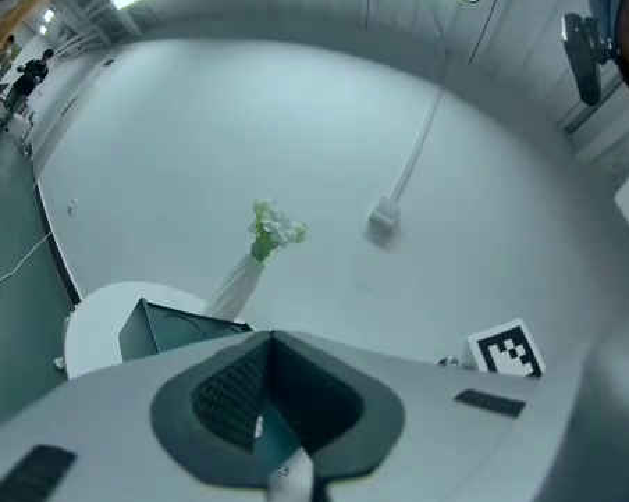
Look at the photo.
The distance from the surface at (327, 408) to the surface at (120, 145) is 67.8 inches.
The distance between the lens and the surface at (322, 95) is 35.4 inches.
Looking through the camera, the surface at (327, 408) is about 2.9 inches away.
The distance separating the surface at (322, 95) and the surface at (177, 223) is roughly 37.3 inches.
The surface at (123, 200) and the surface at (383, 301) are 53.9 inches apart.
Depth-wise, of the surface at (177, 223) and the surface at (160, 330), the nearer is the surface at (160, 330).
